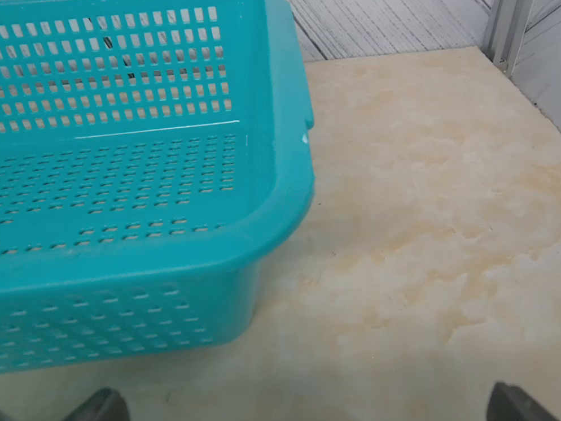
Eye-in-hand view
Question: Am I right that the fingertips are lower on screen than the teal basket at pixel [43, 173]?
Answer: Yes.

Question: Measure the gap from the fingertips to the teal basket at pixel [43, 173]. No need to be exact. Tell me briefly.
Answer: 287 mm from the fingertips.

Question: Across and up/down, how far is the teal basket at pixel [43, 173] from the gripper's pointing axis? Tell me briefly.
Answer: Go 205 mm to the left and 39 mm down.

